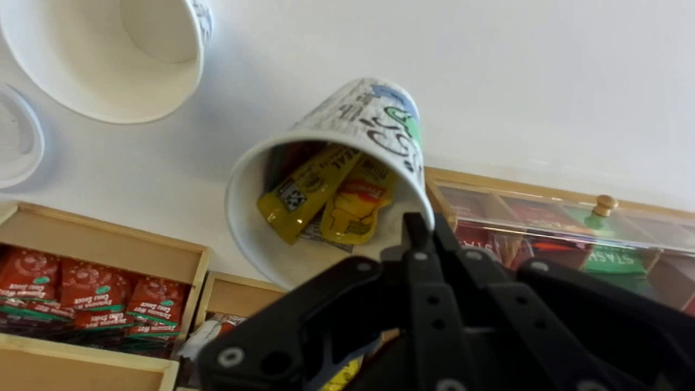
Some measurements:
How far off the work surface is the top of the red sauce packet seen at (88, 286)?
8.0 centimeters

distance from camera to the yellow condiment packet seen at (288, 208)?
18.0 centimeters

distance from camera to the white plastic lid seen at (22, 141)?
31.6 centimeters

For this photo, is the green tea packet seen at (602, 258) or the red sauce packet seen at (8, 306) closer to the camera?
the red sauce packet

